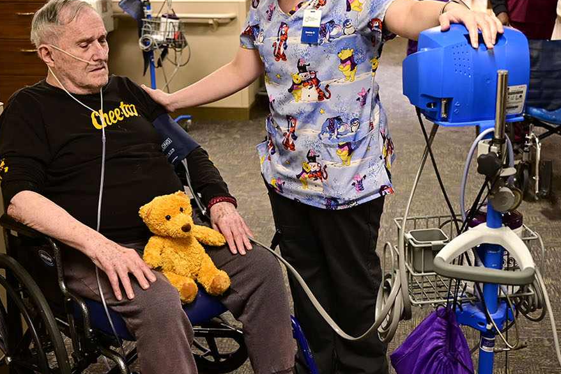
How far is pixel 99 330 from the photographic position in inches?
71.2

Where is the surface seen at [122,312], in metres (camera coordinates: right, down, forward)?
(-0.35, 0.28, 1.75)

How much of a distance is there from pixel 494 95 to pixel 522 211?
2.46 m

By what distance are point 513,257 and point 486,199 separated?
4.6 inches

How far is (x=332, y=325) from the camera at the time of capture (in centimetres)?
175

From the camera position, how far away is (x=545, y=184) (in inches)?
150

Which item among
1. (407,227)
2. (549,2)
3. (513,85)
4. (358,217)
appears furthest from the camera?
(549,2)

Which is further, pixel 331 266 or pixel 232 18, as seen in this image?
pixel 232 18

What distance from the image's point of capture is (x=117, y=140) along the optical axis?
1.97m

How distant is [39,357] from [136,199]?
0.45 m

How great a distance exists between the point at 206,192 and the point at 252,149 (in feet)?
9.09

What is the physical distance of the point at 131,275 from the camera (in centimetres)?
178

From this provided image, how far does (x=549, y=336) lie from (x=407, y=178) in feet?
5.88

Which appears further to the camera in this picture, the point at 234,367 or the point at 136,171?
the point at 234,367

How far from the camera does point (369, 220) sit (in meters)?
1.99

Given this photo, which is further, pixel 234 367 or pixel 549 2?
pixel 549 2

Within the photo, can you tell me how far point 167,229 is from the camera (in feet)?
6.11

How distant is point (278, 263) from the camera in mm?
1978

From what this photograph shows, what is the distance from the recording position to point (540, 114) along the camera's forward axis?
375 cm

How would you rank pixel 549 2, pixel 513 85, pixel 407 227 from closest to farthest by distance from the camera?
1. pixel 513 85
2. pixel 407 227
3. pixel 549 2

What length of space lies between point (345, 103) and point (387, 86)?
4965mm

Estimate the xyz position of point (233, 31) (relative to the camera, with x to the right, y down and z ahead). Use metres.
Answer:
(-0.32, -1.07, 5.42)

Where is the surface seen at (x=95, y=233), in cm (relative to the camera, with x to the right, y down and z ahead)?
(-41, 10, 178)
